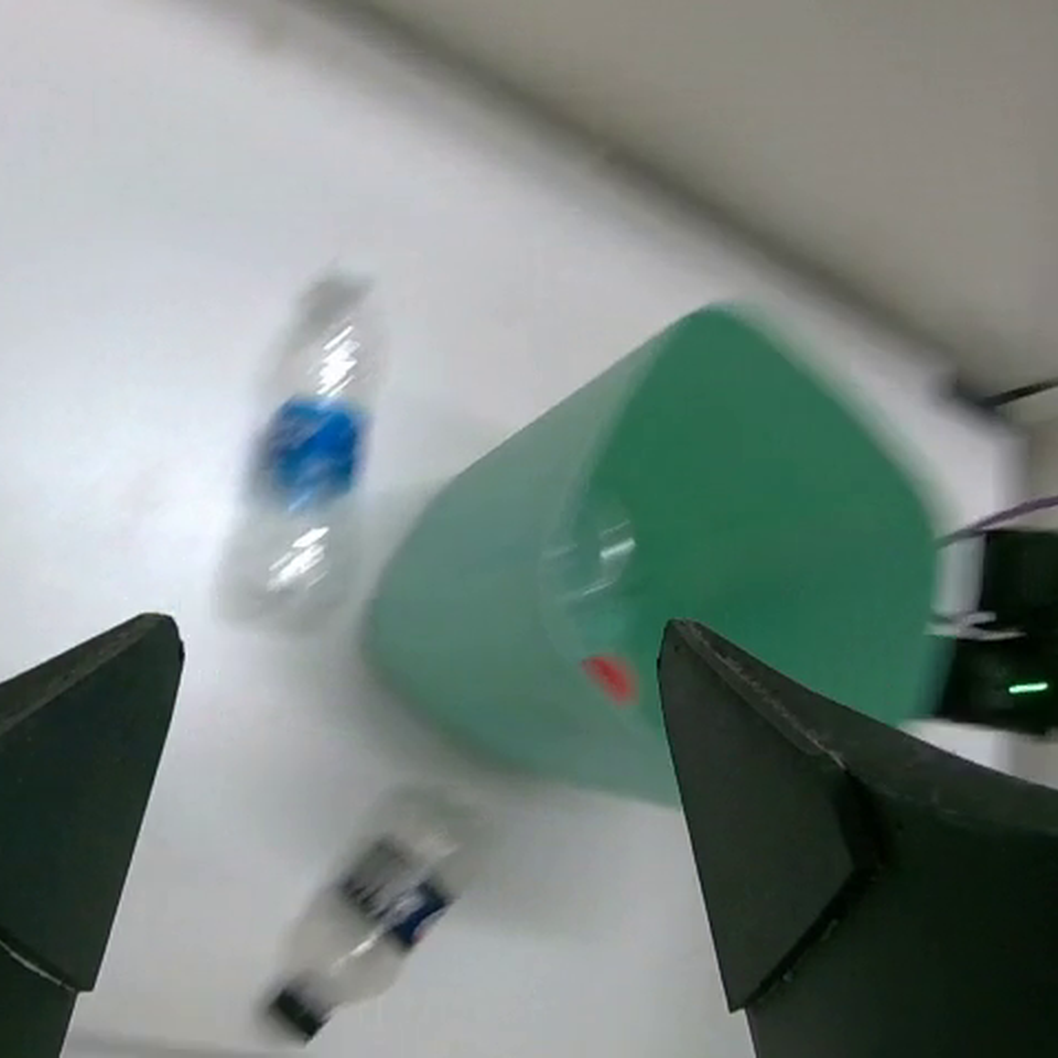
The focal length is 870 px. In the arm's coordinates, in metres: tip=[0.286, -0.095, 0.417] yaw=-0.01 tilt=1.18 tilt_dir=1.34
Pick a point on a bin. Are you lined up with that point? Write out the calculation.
Bin: pixel (750, 508)
Spot straight below the gripper: (113, 714)
Error right in the picture ≈ 0.330 m
Error up in the picture ≈ 0.123 m
Picture right, in the arm's axes = (cos(yaw), sin(yaw)) = (cos(-0.01), sin(-0.01)) = (1.000, -0.010)
Picture up, in the arm's axes = (-sin(yaw), cos(yaw)) = (0.010, 1.000)
Move = error right × picture right + error up × picture up = 0.330 × (1.000, -0.010) + 0.123 × (0.010, 1.000) = (0.331, 0.120) m
Goal = tip + move = (0.286, -0.095) + (0.331, 0.120) = (0.617, 0.025) m
Distance to move = √(0.331² + 0.120²) = 0.352 m
Lined up (within 0.02 m)? 0.352 ≥ 0.02, so no
